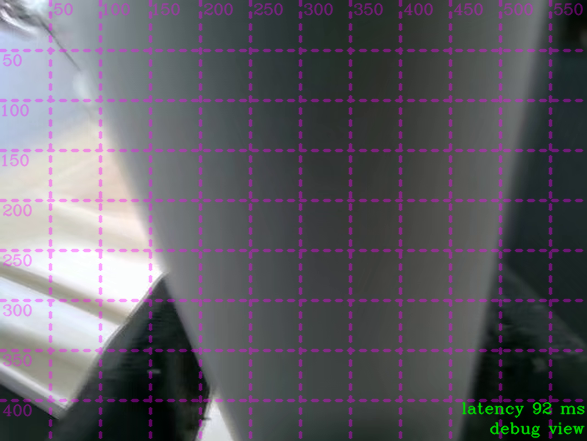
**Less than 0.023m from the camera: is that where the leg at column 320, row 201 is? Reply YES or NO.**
NO

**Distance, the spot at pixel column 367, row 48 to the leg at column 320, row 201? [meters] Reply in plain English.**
Estimated: 0.017m.

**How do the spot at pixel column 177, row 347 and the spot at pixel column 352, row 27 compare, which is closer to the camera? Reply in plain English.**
That would be the spot at pixel column 352, row 27.

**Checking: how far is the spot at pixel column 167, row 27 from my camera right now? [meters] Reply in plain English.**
Estimated at 0.042m.

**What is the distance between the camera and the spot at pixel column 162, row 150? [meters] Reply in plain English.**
0.050m or so.

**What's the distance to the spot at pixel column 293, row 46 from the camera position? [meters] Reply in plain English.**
0.038m.

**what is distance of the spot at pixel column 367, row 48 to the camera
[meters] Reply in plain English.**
The spot at pixel column 367, row 48 sits about 0.037m away.

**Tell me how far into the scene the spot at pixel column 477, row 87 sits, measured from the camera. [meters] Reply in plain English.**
Its depth is about 0.043m.

